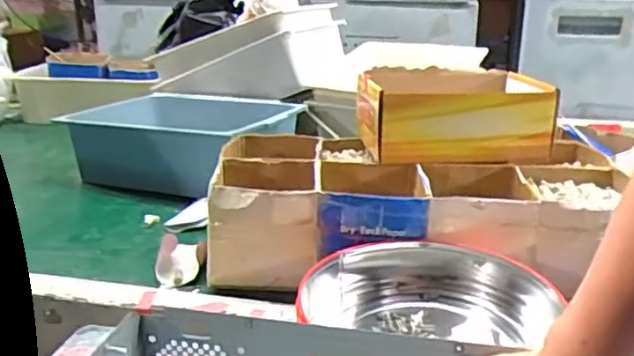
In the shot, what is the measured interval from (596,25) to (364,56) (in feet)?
2.078

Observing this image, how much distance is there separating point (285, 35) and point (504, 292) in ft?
2.304

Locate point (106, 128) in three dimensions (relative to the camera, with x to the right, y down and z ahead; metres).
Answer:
(-0.343, -0.081, 1.064)

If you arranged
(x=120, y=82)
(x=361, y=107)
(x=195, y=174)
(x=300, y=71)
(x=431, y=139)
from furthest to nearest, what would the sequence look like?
(x=120, y=82) → (x=300, y=71) → (x=195, y=174) → (x=361, y=107) → (x=431, y=139)

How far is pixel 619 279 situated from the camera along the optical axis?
13.90 inches

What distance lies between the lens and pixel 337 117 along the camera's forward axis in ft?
4.034

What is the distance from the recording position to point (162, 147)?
1.035 m

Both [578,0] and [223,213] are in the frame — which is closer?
[223,213]

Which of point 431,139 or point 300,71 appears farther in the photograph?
point 300,71

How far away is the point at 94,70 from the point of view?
154.2 cm

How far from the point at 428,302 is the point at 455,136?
229 mm

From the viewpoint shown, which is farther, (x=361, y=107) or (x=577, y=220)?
(x=361, y=107)

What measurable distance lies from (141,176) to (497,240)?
614 mm

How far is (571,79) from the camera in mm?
1584

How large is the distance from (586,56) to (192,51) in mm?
936

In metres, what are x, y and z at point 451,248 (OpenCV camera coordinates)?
(0.148, 0.077, 0.715)

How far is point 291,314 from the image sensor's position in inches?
27.36

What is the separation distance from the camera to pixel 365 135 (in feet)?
3.011

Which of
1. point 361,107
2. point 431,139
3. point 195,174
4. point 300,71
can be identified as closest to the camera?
point 431,139

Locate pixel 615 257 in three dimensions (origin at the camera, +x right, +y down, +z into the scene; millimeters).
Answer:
(163, 43, 355)

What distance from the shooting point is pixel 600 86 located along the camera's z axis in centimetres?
159.6

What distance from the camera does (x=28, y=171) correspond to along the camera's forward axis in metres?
1.234

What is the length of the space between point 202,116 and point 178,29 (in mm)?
221
